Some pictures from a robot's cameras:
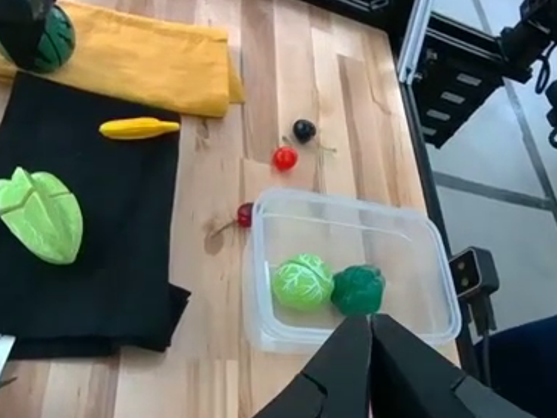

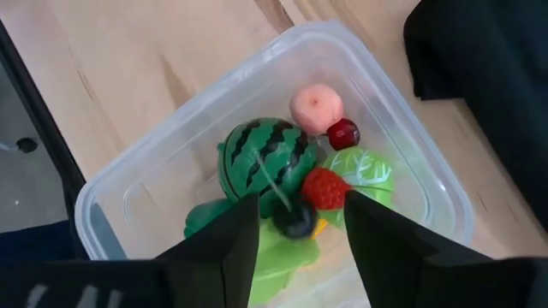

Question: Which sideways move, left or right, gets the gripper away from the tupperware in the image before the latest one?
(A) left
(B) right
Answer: A

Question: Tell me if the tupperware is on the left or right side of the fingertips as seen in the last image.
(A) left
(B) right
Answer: A

